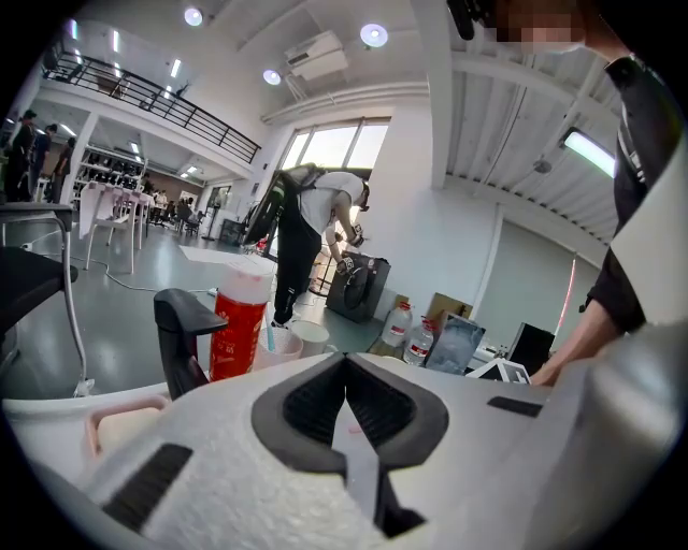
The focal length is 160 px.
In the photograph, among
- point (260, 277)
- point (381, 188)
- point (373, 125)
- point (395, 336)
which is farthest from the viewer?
point (373, 125)

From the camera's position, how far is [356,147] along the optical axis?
3430 millimetres

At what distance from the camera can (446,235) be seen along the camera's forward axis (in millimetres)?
2288

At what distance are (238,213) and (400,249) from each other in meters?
5.049

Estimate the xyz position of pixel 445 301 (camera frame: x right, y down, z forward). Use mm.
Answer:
(1545, 434, 2218)

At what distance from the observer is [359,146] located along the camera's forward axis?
11.147 feet

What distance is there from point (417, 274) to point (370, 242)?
971 millimetres

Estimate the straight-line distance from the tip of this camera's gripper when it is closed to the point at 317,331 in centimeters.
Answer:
24.5

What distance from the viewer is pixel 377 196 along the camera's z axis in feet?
9.136

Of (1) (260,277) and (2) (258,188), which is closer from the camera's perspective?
(1) (260,277)

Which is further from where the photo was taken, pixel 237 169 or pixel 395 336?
pixel 237 169

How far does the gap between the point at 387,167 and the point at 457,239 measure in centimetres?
184.2

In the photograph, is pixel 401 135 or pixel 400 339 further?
pixel 401 135

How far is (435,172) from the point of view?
1.982 m

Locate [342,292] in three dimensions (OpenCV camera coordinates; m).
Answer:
(-0.021, 0.265, 2.145)

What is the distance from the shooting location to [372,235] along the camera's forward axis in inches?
109.73

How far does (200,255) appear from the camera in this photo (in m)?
2.296

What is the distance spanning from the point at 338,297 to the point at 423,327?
1.148 metres

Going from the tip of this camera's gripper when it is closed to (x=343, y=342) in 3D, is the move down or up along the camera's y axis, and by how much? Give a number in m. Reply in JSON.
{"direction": "down", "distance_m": 0.634}

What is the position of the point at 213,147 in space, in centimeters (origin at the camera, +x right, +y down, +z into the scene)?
(-379.4, -365.1, 322.6)

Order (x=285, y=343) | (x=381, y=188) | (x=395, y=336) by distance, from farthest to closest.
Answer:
1. (x=381, y=188)
2. (x=395, y=336)
3. (x=285, y=343)

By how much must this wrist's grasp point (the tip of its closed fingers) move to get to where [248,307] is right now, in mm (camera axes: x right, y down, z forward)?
(-109, -16, 46)

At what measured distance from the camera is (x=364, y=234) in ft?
9.329

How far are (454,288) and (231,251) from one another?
15.083 feet

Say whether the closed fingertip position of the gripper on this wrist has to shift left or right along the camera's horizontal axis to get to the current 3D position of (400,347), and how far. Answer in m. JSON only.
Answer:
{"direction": "right", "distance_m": 0.701}

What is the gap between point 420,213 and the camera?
2.463 m

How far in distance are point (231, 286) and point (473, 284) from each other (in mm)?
2860
